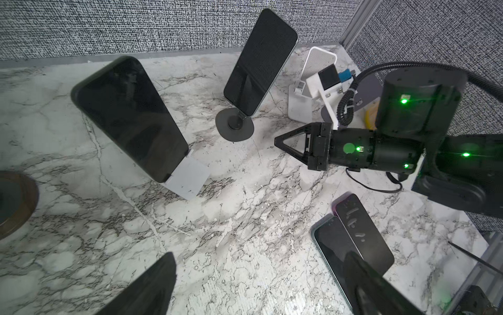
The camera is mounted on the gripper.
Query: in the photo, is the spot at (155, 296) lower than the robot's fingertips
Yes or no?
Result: yes
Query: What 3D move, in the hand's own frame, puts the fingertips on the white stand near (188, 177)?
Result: 12.2 centimetres left / 7.5 centimetres down / 20.6 centimetres forward
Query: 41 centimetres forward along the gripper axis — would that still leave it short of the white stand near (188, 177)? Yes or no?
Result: no
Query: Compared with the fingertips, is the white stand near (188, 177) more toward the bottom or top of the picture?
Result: top
